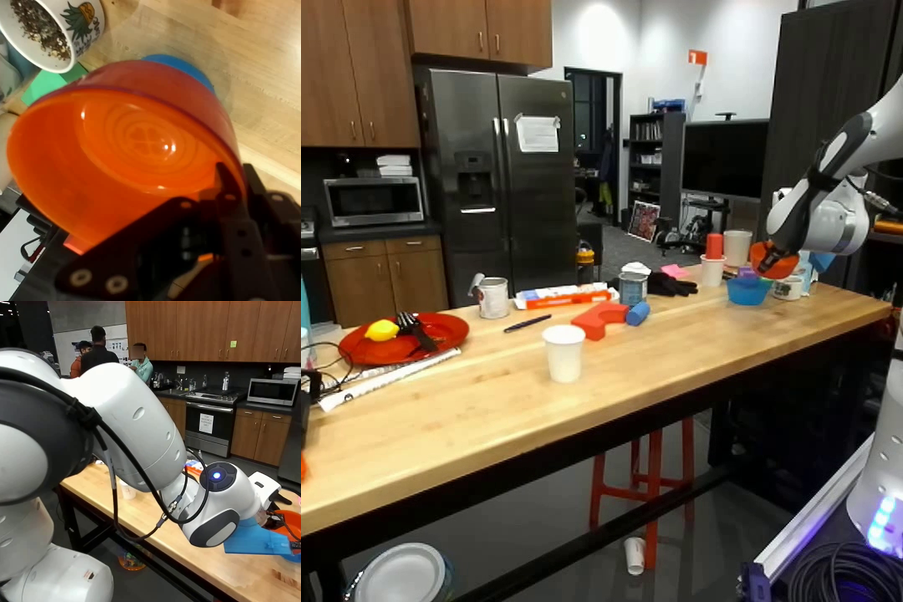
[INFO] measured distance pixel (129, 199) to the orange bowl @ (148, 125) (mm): 59
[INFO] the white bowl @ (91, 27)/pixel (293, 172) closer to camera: white bowl @ (91, 27)
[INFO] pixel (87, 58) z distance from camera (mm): 351
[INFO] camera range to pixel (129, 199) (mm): 223
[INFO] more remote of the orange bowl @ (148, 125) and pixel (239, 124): pixel (239, 124)
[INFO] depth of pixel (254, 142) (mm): 319
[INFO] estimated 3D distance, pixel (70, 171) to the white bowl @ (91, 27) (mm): 139
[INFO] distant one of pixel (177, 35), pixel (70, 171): pixel (177, 35)
